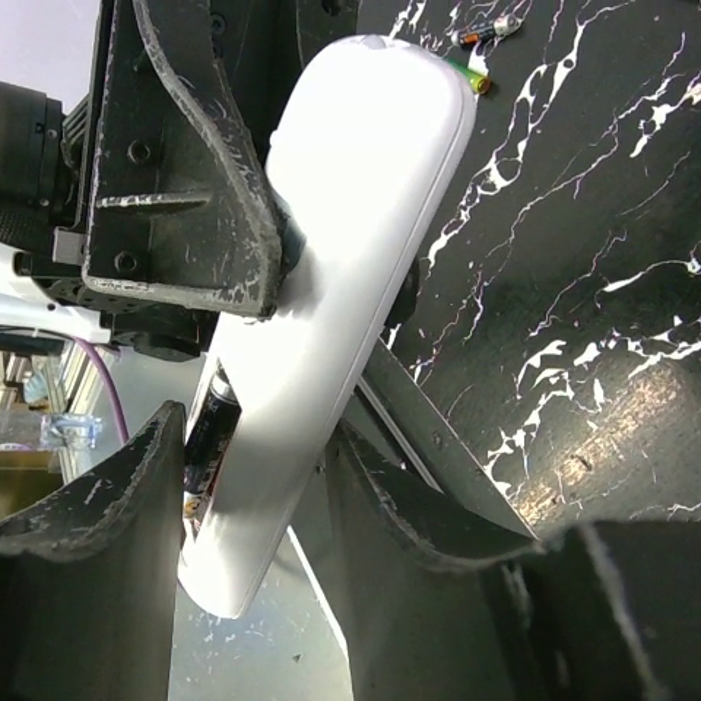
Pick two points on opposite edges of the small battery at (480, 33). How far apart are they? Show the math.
Physical span ≈ 4.6 cm
Opposite edges: (453, 42), (518, 21)
Span in pixels = √((518 − 453)² + (42 − 21)²) = 68 px
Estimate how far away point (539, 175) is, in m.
0.325
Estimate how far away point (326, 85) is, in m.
0.102
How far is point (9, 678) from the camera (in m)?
0.039
